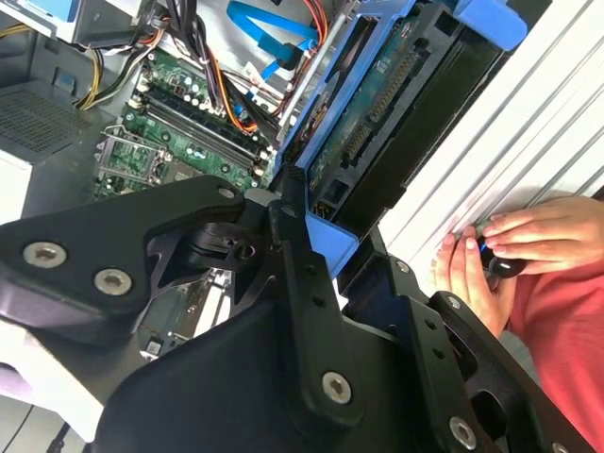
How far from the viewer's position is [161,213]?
0.288 feet

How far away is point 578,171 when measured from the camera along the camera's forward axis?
452 millimetres

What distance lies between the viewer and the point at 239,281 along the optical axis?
0.115 metres

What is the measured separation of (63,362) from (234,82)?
339 mm

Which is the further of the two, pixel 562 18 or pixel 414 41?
pixel 562 18

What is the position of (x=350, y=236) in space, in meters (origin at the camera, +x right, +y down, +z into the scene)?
(0.017, 0.004, 0.126)

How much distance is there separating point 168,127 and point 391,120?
1.194 feet

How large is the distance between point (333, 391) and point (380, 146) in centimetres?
7.4

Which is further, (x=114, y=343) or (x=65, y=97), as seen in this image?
(x=65, y=97)

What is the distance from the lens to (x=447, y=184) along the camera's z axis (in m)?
0.466

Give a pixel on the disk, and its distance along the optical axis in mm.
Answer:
[377,105], 109 mm

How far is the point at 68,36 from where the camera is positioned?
24.7 cm

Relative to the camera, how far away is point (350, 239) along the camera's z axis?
4.99 inches

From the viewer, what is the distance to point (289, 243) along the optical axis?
9.6 cm

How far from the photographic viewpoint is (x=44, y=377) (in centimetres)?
6.2

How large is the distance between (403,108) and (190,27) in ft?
0.883

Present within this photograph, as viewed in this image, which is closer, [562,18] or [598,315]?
[562,18]

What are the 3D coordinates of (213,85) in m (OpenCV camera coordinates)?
(-0.080, -0.130, 0.347)
